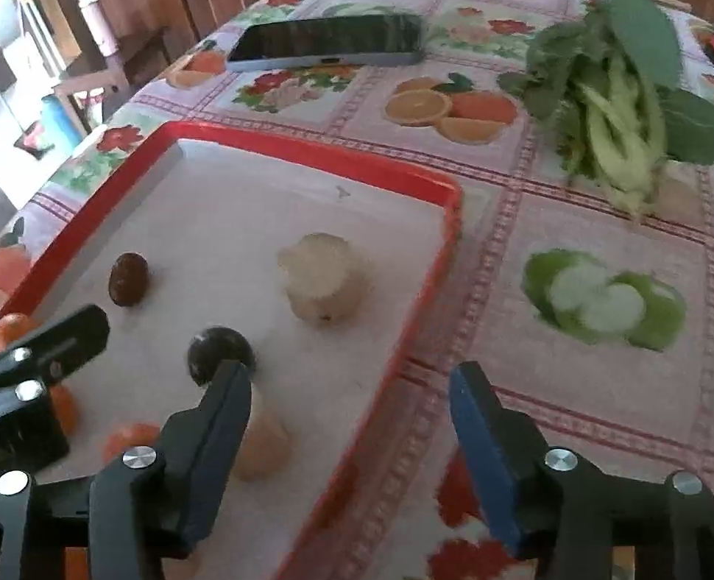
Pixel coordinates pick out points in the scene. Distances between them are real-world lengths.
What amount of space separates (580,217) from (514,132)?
7.6 centimetres

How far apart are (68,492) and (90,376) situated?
0.155 m

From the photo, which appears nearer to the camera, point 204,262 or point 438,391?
point 438,391

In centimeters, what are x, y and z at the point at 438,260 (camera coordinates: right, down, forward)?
(3.2, -1.1, 17.8)

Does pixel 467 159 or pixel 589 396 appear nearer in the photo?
pixel 589 396

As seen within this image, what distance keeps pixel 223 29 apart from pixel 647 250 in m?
0.422

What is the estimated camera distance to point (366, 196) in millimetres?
236

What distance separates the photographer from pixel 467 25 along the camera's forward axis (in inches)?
13.45

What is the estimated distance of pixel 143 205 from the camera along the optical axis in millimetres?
262

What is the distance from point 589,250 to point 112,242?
0.270 metres

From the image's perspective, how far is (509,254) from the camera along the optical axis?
212mm

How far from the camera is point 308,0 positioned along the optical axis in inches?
16.04

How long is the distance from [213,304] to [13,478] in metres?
0.157

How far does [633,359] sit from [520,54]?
0.260 m

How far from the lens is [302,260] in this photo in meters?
0.187

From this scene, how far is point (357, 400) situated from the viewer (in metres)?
0.182

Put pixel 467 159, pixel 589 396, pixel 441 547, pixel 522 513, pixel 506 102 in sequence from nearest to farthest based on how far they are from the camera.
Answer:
pixel 522 513 → pixel 441 547 → pixel 589 396 → pixel 467 159 → pixel 506 102

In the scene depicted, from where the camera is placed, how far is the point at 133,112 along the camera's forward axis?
0.321 m

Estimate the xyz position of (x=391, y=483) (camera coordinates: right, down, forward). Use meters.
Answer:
(0.013, 0.075, 0.164)

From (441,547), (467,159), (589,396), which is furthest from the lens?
(467,159)

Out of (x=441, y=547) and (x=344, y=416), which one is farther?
(x=344, y=416)

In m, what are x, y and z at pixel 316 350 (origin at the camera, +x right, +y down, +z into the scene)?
(-0.018, 0.027, 0.197)

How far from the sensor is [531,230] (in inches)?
8.57
